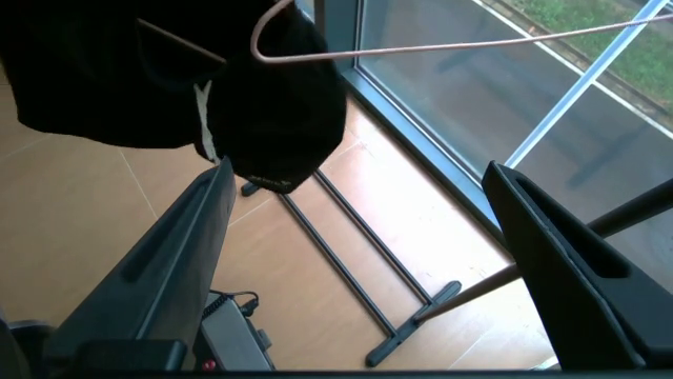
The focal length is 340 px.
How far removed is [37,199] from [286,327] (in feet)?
3.537

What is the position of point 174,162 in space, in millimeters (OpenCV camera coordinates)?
(-640, -111, 1351)

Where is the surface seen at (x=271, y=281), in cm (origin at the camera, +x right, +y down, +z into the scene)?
(-21.6, 31.7, 117.8)

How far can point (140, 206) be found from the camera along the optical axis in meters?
1.267

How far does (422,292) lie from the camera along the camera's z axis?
115.4cm

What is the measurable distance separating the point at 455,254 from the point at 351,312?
1.406 ft

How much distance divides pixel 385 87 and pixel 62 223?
140.9 cm

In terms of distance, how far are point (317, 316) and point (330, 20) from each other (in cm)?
115.1

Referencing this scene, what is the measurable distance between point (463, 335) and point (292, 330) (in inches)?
21.97

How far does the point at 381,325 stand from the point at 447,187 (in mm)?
589

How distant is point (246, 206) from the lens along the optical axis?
130.5 cm

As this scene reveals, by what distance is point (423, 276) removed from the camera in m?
1.186

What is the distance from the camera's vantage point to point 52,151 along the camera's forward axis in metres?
1.371

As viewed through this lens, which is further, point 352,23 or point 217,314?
point 352,23

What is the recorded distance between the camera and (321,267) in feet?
3.937

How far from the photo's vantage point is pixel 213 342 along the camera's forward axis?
833 millimetres

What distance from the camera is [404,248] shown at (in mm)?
1229

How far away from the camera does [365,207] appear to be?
130.1 centimetres

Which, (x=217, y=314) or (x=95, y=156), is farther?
(x=95, y=156)

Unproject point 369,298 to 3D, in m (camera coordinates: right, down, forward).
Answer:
(0.122, 0.367, 1.150)
